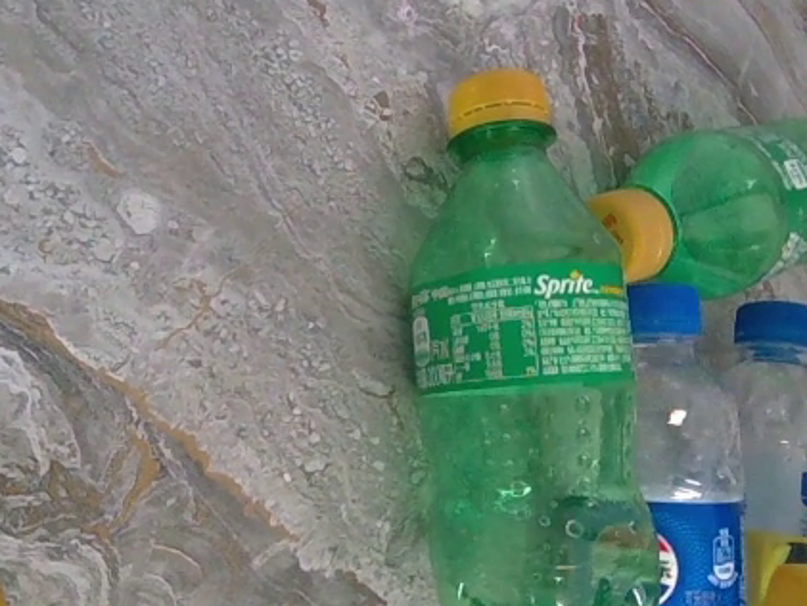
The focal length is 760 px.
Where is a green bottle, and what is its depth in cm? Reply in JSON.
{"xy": [541, 534], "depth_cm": 18.5}
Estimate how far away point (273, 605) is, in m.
0.201
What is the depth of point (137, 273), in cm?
18.1
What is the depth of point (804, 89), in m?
0.402
